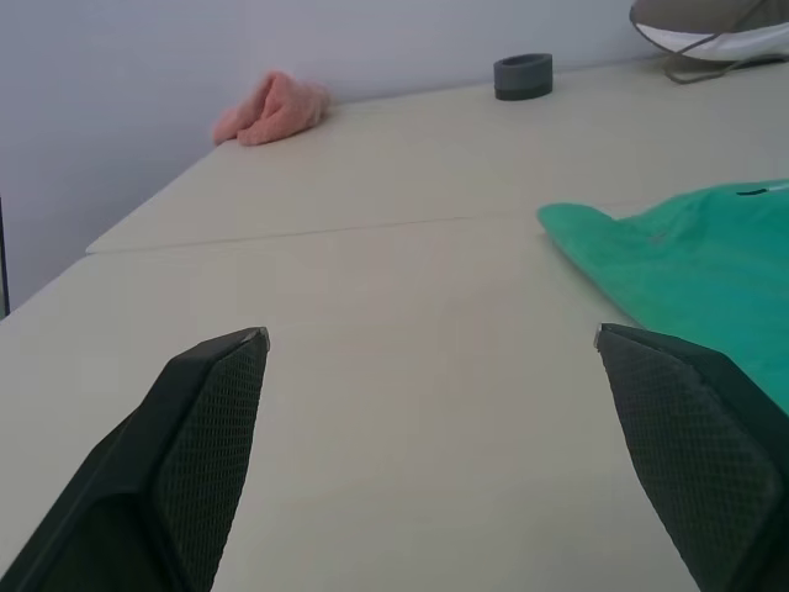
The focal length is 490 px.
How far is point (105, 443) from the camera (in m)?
0.062
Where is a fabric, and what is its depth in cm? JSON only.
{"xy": [694, 265], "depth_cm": 22.5}
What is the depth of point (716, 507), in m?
0.067
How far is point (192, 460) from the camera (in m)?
0.066
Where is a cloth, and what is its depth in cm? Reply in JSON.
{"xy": [284, 107], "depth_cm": 57.6}
